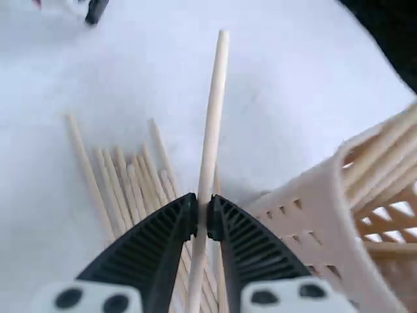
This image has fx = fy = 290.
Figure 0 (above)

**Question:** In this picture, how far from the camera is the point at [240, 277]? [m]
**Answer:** approx. 0.085 m

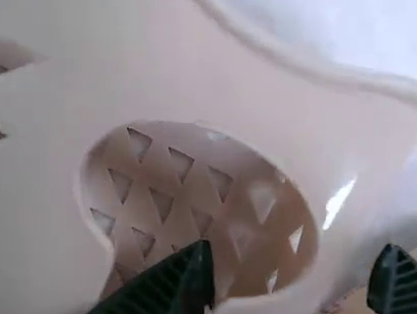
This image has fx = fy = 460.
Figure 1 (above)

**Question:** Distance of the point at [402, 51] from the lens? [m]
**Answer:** approx. 0.177 m

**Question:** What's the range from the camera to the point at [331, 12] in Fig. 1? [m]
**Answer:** approx. 0.174 m

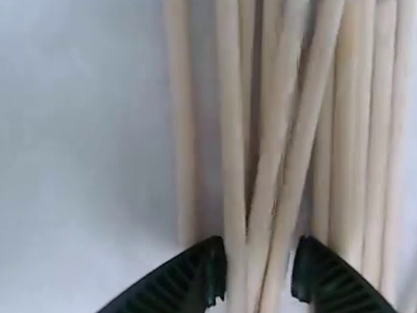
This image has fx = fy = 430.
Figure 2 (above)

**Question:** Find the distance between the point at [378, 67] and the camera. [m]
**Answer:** approx. 0.123 m

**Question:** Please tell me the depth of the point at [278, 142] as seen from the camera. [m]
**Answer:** approx. 0.127 m

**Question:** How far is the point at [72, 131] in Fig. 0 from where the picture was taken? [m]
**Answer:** approx. 0.249 m

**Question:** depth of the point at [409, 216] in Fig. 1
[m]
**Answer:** approx. 0.190 m

